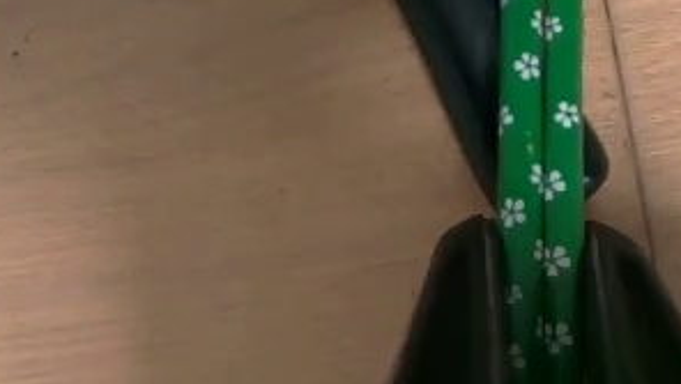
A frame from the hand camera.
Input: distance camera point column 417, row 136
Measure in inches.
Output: Roughly 6.5 inches
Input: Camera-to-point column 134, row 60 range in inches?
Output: Roughly 6.8 inches
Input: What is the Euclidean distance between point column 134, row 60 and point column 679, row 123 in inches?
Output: Roughly 4.5 inches
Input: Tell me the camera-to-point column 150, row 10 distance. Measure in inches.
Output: Roughly 6.7 inches
